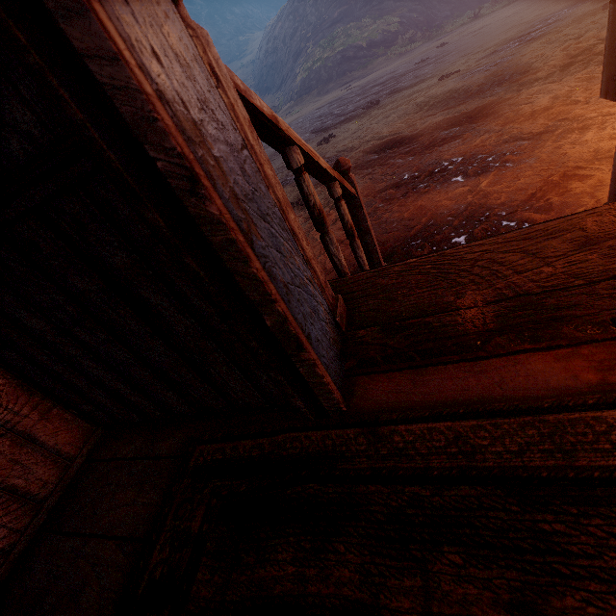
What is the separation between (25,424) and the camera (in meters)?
1.11

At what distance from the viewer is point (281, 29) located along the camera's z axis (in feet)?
95.3

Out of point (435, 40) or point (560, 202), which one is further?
point (435, 40)

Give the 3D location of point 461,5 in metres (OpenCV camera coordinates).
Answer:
(10.33, -20.36, 20.72)

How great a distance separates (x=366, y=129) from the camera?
7816 millimetres

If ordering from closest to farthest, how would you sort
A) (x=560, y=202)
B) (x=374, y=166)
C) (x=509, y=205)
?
1. (x=560, y=202)
2. (x=509, y=205)
3. (x=374, y=166)

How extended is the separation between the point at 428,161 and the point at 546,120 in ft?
4.68

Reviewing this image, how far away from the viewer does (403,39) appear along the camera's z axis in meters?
19.1

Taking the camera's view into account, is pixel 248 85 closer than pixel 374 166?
No

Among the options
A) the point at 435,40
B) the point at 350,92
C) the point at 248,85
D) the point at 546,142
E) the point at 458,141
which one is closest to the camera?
the point at 546,142

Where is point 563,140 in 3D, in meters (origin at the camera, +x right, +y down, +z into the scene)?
(2.83, -1.86, 3.41)

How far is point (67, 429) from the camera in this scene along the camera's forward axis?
1229 mm

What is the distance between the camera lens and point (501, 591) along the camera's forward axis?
515 millimetres

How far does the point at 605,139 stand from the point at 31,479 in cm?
501

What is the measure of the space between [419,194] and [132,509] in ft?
13.5

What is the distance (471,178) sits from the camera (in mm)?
3664

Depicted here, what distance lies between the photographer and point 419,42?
58.4 ft

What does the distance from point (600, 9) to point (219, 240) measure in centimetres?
1082

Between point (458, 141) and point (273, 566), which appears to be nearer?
point (273, 566)

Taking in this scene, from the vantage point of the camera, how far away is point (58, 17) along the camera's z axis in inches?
14.9

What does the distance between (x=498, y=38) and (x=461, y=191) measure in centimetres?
991

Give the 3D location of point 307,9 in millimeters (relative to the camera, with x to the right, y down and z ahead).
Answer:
(-42, -25774, 26562)

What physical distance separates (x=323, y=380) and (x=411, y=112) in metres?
8.30
